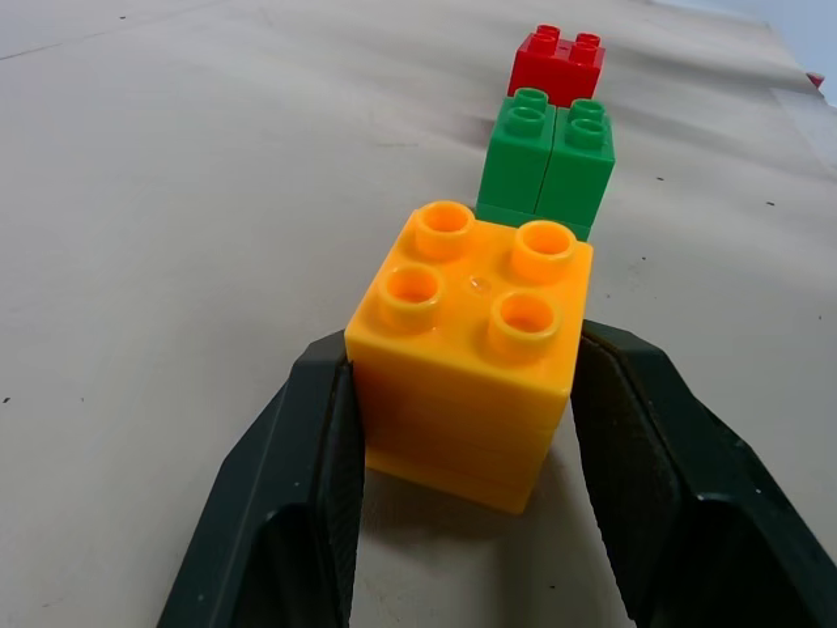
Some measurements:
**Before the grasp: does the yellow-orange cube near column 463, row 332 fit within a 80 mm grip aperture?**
Yes

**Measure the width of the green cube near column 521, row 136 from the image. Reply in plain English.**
I'd put it at 17 mm.

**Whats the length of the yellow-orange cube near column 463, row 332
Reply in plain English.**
About 48 mm, I think.

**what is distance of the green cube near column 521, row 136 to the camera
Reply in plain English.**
It's about 140 mm away.

